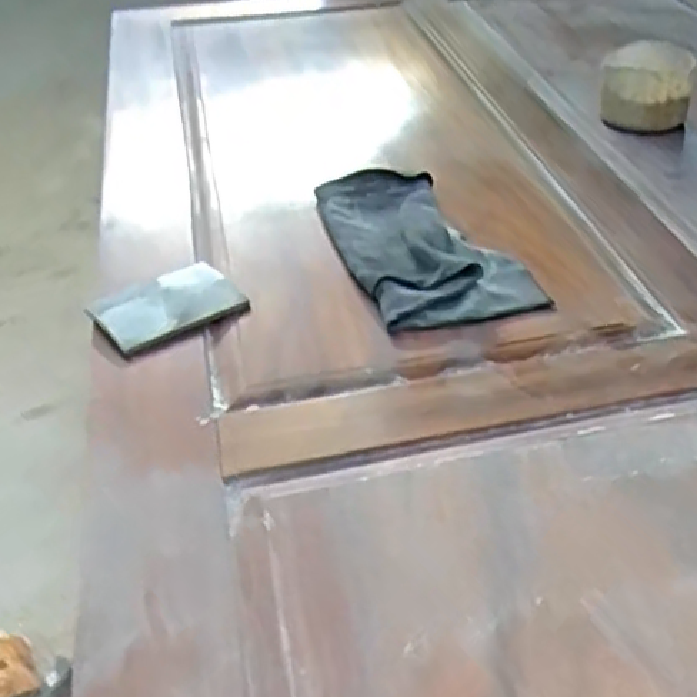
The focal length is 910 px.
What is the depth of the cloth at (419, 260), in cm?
75.0
